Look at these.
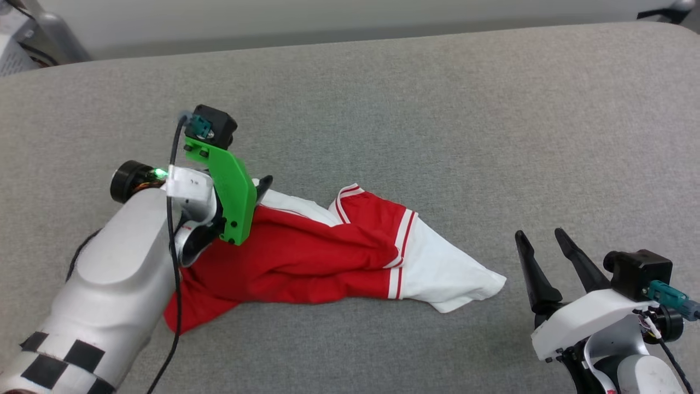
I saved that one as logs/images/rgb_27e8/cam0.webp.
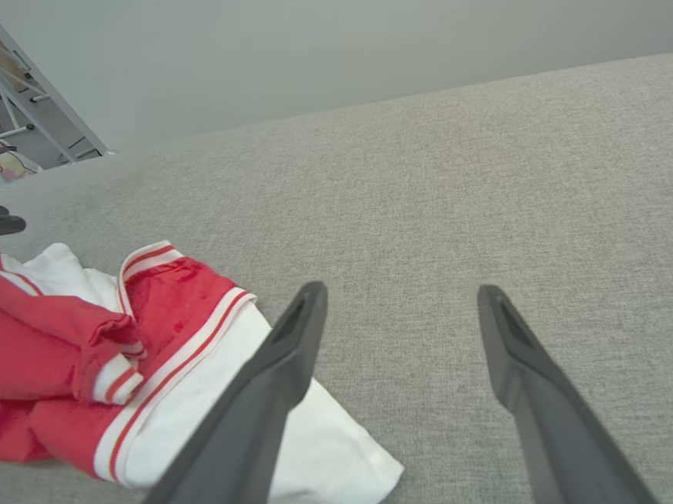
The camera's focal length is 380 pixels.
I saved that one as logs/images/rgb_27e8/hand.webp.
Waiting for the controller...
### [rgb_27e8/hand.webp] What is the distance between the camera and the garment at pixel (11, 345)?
214 millimeters

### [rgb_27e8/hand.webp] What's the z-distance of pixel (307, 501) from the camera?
150 millimeters

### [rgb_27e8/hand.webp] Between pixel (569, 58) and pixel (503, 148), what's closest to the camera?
pixel (503, 148)

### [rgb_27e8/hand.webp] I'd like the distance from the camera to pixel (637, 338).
153 millimeters

